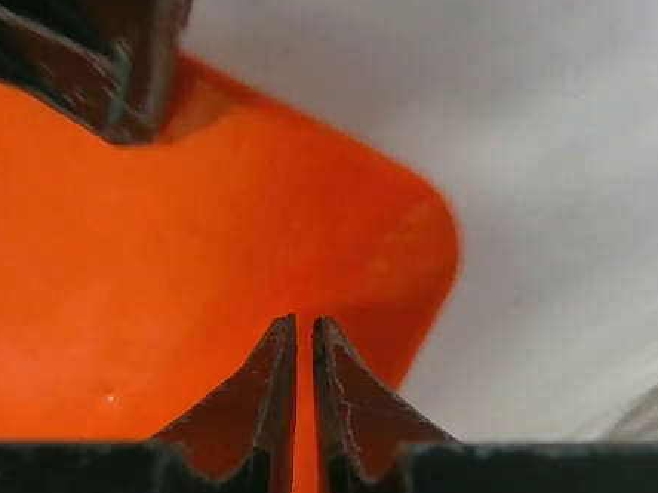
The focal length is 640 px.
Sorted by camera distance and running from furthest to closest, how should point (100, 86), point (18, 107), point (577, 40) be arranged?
point (577, 40)
point (18, 107)
point (100, 86)

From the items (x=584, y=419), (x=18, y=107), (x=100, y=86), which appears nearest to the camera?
(x=100, y=86)

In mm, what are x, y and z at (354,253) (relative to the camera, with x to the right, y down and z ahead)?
(6, 2, 156)

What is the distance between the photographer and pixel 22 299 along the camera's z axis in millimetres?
151

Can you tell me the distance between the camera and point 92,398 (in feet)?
0.53

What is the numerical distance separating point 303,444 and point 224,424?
1.9 cm

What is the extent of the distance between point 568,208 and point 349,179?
10.6 centimetres

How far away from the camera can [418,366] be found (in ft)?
0.76

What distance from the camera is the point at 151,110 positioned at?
0.434 ft

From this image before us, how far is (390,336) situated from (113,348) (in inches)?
2.76

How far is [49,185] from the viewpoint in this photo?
0.15m

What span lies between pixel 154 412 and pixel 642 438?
187 mm

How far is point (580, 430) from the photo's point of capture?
0.24 meters

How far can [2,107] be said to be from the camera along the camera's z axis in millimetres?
141

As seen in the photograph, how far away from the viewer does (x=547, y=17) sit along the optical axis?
0.687 ft

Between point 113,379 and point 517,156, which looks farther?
point 517,156

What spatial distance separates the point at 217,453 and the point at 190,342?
0.09 m

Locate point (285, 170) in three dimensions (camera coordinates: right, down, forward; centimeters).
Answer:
(-1.0, -1.8, 14.9)

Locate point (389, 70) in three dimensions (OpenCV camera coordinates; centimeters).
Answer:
(1.9, -5.7, 20.8)

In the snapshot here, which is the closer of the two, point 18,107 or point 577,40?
point 18,107

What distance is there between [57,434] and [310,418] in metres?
0.10

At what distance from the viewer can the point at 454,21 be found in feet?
0.68
